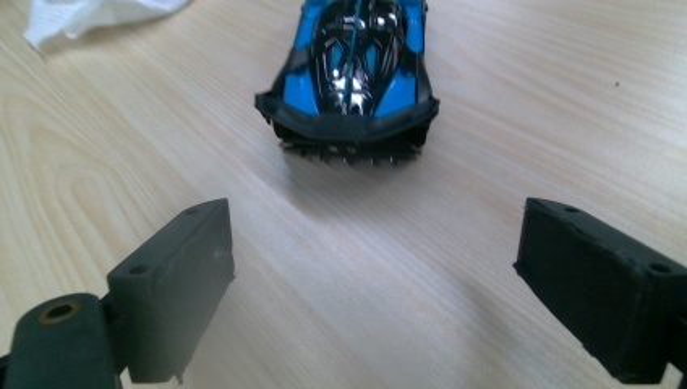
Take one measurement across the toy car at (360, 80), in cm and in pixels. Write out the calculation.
True span: about 6.2 cm
Endpoints: (276, 80), (428, 80)
Span in the image = 428 - 276 = 152 px
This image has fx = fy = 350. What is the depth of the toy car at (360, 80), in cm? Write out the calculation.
Depth = focal length * true span / span in the image = 350 * 6.2 / 152 = 14.3 cm
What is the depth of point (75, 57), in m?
0.218
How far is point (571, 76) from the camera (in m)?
0.173
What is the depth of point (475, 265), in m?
0.125
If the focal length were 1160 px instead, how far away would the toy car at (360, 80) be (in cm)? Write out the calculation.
Depth = focal length * true span / span in the image = 1160 * 6.2 / 152 = 47.3 cm
